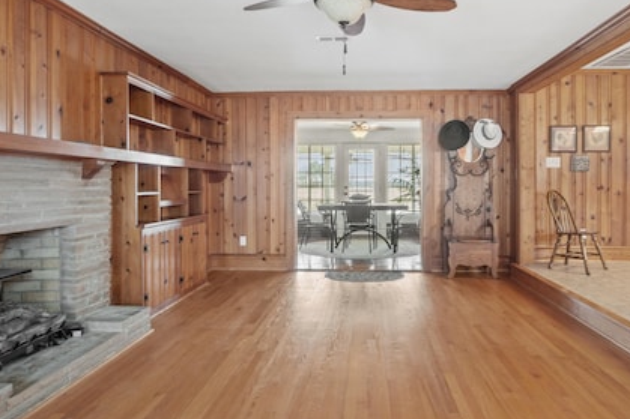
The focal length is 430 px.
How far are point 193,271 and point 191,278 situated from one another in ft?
0.27

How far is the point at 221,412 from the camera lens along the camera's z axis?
2247 millimetres

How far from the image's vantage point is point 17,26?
8.86ft

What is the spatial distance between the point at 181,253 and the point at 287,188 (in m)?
1.73

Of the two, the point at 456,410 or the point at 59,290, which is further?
the point at 59,290

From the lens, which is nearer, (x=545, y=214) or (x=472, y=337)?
(x=472, y=337)

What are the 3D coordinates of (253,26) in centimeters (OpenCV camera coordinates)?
(-47, -143, 326)

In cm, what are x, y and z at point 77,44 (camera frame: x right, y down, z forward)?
(-174, -123, 323)

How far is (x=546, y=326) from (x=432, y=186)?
246cm

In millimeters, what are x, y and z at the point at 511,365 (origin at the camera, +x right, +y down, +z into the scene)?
(1227, 960, 2627)

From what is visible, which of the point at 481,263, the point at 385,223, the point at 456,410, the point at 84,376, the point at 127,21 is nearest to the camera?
the point at 456,410

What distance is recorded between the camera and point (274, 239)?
18.8ft

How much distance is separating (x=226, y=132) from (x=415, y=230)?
4.62 meters

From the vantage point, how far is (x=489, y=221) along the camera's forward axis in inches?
209

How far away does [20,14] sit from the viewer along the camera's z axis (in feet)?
8.91

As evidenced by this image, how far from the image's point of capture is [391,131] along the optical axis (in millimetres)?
9499

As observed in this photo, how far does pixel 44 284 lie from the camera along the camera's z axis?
126 inches

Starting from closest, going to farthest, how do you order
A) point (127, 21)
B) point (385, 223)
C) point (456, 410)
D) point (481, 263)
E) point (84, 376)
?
1. point (456, 410)
2. point (84, 376)
3. point (127, 21)
4. point (481, 263)
5. point (385, 223)

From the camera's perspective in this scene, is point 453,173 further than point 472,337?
Yes

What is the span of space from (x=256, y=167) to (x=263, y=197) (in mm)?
411

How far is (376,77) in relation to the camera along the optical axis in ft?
15.7

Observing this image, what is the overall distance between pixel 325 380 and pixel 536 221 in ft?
12.3

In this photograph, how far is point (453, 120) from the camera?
528 centimetres
